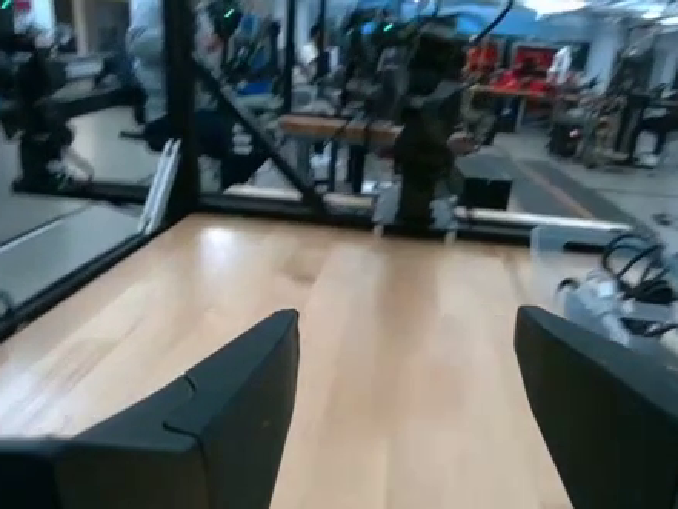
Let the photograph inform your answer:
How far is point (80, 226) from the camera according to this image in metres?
0.670

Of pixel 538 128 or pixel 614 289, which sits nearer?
pixel 614 289

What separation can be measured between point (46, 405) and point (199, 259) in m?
0.274

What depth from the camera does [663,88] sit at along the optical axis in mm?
4018

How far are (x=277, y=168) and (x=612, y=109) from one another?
4.382 m

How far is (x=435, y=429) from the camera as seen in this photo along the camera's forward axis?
0.351 meters

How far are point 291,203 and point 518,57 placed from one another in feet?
13.727

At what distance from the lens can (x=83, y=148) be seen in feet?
2.851

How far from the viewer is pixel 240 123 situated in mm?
771

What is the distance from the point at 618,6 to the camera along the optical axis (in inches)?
155.99

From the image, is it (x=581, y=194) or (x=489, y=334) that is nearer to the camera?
(x=489, y=334)

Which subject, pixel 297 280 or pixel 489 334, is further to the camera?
pixel 297 280

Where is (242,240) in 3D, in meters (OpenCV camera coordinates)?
(-0.128, -0.018, 0.674)

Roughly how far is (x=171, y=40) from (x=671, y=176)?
4.602 metres

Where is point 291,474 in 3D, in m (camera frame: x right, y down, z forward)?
(-0.029, 0.135, 0.308)

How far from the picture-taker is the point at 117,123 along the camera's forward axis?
89.0cm

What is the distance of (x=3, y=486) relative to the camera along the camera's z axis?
36mm

